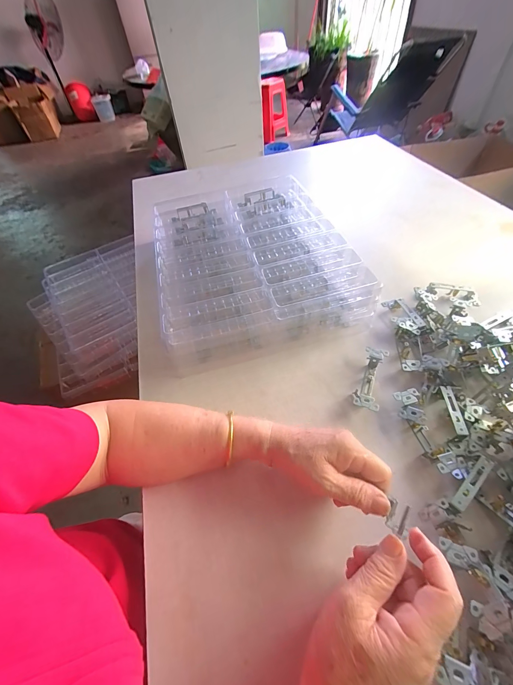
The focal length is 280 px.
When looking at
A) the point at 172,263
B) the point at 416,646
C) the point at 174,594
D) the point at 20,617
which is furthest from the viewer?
the point at 172,263

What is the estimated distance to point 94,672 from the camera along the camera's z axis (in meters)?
0.178

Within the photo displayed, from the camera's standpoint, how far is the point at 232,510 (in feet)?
1.104

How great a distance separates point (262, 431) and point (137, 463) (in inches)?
5.98

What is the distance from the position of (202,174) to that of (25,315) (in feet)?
4.490

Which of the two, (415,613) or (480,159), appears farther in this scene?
(480,159)

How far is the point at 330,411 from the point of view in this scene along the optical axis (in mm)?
405

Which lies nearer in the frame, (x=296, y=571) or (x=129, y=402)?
(x=296, y=571)

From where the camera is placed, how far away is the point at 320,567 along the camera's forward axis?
29.4 cm

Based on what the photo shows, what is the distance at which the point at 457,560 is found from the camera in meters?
0.273

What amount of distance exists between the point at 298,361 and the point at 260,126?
1.990 meters

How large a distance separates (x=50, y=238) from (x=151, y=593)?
2.616 metres

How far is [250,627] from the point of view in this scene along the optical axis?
0.274 metres

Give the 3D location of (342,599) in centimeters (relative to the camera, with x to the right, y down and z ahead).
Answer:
(6.6, 19.8, 21.9)

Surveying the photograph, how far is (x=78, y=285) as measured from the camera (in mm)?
860

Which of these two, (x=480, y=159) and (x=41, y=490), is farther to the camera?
(x=480, y=159)

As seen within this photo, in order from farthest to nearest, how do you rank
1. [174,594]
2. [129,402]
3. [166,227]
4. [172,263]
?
1. [166,227]
2. [172,263]
3. [129,402]
4. [174,594]

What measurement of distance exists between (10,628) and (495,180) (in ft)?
7.636

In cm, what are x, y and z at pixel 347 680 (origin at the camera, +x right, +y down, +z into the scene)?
(6.2, 22.9, 19.2)

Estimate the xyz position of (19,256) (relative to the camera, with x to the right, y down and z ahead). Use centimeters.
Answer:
(-170.9, -61.7, 204.1)

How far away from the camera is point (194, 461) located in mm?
333

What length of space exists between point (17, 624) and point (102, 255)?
3.227ft

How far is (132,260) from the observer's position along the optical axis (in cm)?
94.2
